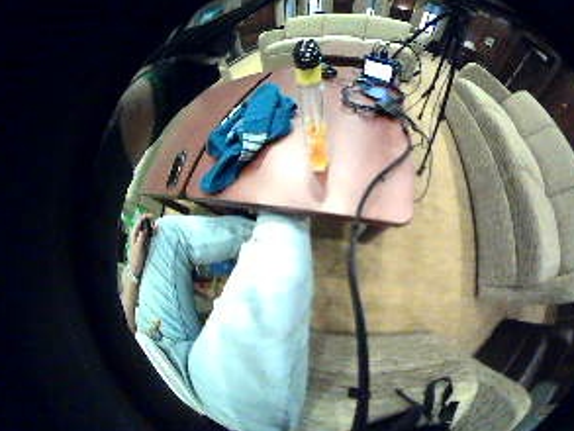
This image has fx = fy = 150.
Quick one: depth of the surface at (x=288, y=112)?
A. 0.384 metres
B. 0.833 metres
A
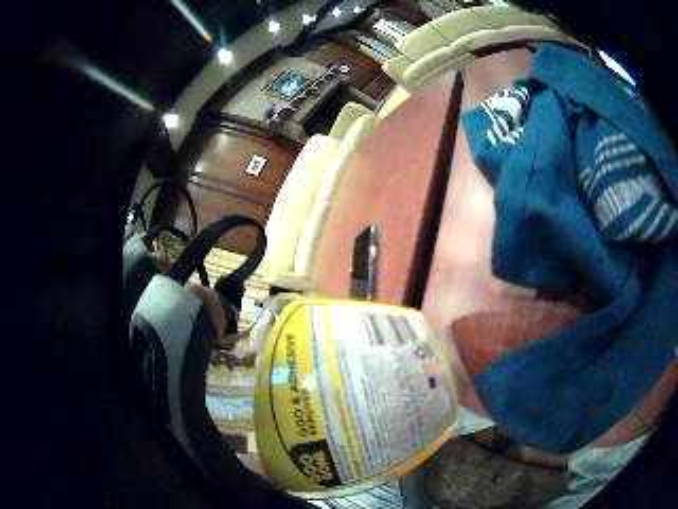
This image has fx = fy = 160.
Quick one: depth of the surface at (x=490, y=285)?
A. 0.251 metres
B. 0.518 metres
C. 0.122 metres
C
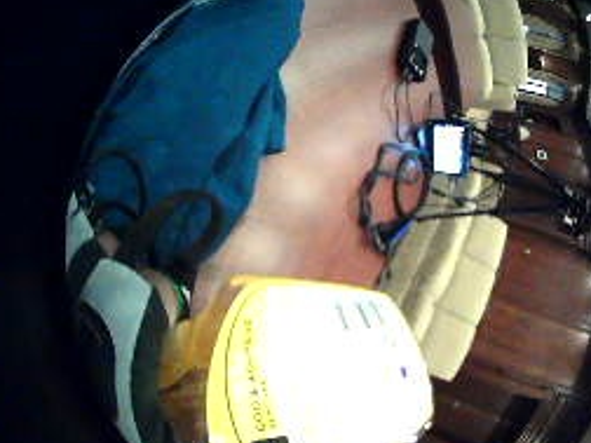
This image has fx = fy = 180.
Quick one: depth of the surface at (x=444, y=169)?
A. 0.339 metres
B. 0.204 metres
A
